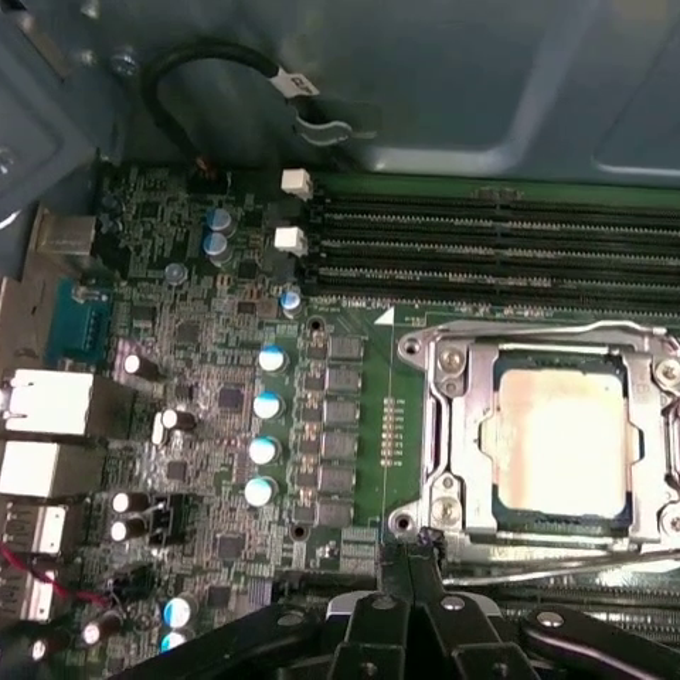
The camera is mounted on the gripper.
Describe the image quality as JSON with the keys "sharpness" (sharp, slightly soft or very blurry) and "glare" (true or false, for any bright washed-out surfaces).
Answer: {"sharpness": "slightly soft", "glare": true}
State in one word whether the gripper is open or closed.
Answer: Closed
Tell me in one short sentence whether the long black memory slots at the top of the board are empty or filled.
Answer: The long black memory slots at the top look empty.
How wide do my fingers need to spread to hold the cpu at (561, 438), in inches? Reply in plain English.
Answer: The breadth of the cpu at (561, 438) is about 1.8 inches.
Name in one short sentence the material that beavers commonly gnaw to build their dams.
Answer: Beavers commonly gnaw wood from trees to build their dams.
